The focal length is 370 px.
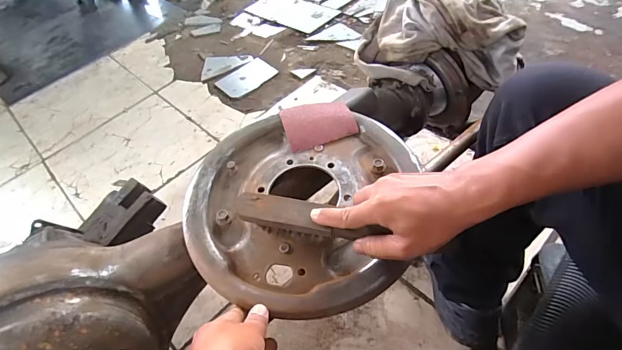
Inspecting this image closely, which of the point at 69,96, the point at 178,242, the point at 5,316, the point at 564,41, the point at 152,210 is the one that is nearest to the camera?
the point at 5,316

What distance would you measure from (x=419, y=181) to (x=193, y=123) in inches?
35.20

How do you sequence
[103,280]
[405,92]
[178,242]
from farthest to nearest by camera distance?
[405,92] → [178,242] → [103,280]

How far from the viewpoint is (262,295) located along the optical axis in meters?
0.39

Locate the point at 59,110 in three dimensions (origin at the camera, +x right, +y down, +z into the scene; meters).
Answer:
(-0.812, -0.208, 1.185)

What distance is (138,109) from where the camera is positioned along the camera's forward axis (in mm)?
1157

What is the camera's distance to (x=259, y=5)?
1477 millimetres

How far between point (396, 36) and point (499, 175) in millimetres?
357

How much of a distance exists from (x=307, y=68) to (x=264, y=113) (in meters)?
0.24

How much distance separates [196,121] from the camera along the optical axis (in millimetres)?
1104

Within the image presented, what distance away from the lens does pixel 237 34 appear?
1396mm

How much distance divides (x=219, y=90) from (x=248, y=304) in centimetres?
91.8

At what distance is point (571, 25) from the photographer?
3.566 feet

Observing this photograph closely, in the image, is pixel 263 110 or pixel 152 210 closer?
pixel 152 210

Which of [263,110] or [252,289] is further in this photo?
[263,110]

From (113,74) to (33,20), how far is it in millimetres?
655

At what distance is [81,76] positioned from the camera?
128.8 centimetres

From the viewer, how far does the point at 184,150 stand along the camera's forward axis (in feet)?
3.38

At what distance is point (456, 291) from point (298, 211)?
350mm

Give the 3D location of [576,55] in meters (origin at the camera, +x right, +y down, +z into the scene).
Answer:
(0.746, -0.334, 1.027)

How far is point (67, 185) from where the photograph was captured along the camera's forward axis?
3.235ft

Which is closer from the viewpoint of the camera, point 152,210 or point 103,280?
point 103,280

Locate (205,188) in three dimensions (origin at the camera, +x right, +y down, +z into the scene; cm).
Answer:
(-13.7, 1.7, 47.5)
